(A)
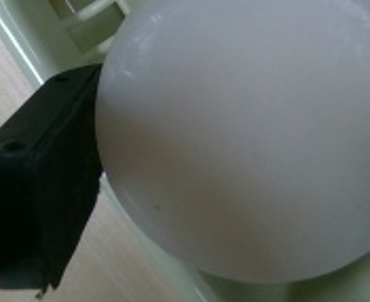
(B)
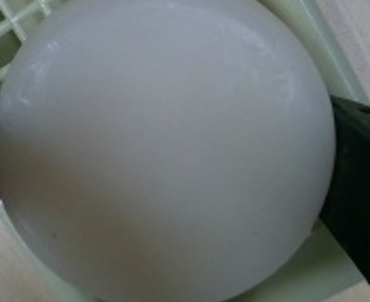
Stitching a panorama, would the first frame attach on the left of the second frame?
yes
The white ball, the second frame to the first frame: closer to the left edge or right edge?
right edge
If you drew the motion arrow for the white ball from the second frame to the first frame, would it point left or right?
right
